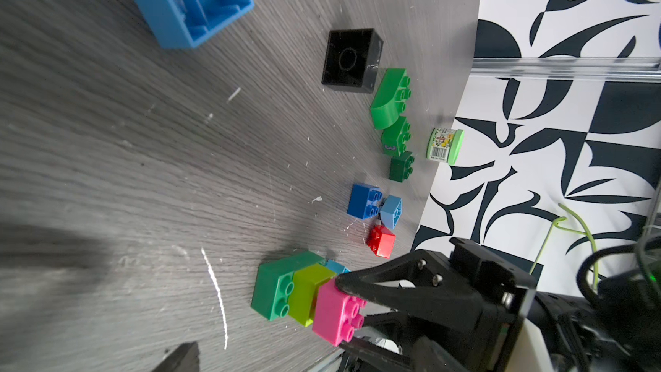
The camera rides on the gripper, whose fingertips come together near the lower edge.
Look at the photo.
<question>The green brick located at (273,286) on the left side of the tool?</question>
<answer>yes</answer>
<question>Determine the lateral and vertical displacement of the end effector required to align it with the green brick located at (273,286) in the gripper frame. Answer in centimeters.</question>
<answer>The alignment correction needed for the green brick located at (273,286) in the gripper's frame is 1.9 centimeters to the left and 2.8 centimeters down.</answer>
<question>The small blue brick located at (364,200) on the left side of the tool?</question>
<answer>no</answer>
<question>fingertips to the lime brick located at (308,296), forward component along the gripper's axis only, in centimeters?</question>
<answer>6.7 centimeters.</answer>
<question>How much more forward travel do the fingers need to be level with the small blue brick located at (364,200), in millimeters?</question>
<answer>178 millimeters more.</answer>
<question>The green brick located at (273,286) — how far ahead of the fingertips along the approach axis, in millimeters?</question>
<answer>About 68 millimeters along the axis.</answer>
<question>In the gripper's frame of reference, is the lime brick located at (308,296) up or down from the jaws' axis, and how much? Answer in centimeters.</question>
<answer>The TCP, moving up or down in gripper coordinates to center on the lime brick located at (308,296), needs to go 3.5 centimeters down.</answer>
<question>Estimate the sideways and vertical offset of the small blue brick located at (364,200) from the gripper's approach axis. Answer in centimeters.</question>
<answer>The gripper should go 6.4 centimeters to the right and 2.0 centimeters down.</answer>
